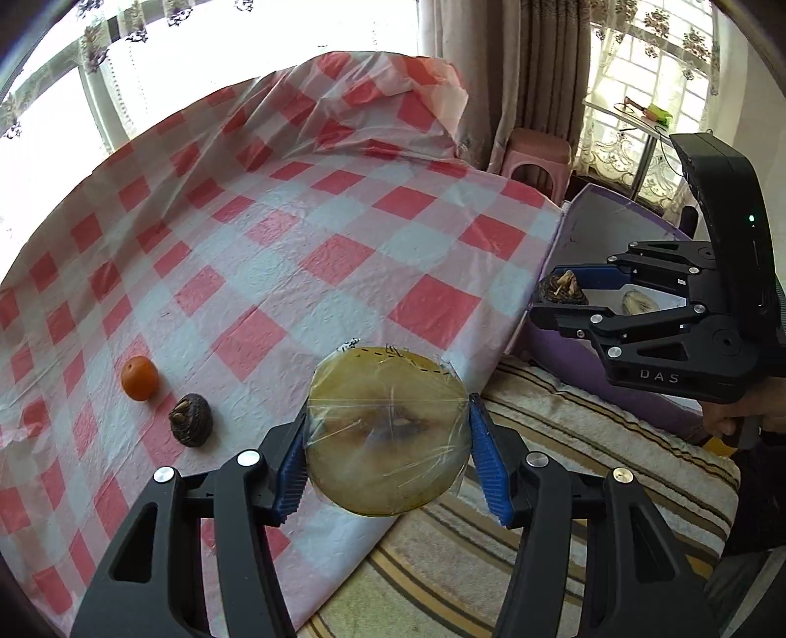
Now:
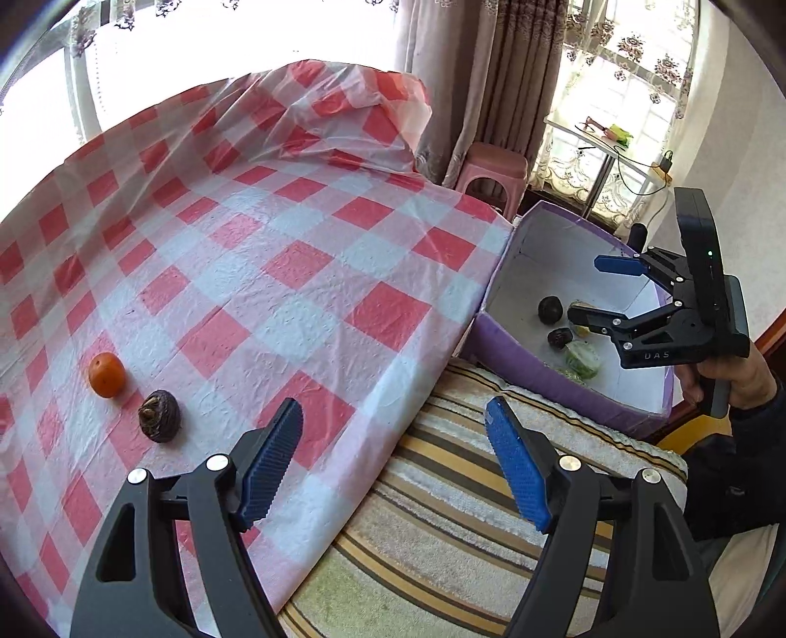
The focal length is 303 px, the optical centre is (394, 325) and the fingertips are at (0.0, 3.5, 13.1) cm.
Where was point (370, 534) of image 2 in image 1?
[408, 551]
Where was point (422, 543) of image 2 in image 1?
[462, 563]
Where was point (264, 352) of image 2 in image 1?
[301, 353]
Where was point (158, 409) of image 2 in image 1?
[188, 414]
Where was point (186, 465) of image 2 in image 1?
[216, 466]
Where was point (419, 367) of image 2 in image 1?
[469, 366]
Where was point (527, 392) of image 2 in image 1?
[583, 393]
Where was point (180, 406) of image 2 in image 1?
[212, 409]
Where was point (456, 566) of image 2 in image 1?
[496, 589]
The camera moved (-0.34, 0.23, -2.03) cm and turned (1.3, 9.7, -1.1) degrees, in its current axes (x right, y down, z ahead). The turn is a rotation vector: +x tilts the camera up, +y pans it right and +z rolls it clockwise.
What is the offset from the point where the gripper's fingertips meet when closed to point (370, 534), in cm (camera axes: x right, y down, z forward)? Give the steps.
Same point in image 1: (408, 551)
Lens distortion: too large to triangulate
Depth ≈ 15.4 cm
Right of the camera ≈ -1.5 cm
Down from the camera ≈ 12.8 cm
Offset = (right, down, depth) - fingertips = (-1.5, 12.8, 15.4) - (0.0, 3.5, 13.1) = (-1.5, 9.3, 2.3) cm
If I closed now, would that point be between the fingertips? no
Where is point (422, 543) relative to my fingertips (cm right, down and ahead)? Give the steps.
Same point in image 1: (462, 563)
Lens distortion: too large to triangulate
Depth ≈ 14.4 cm
Right of the camera ≈ 1.6 cm
Down from the camera ≈ 12.8 cm
Offset = (right, down, depth) - fingertips = (1.6, 12.8, 14.4) - (0.0, 3.5, 13.1) = (1.6, 9.3, 1.3) cm
If I closed now, would that point be between the fingertips? no
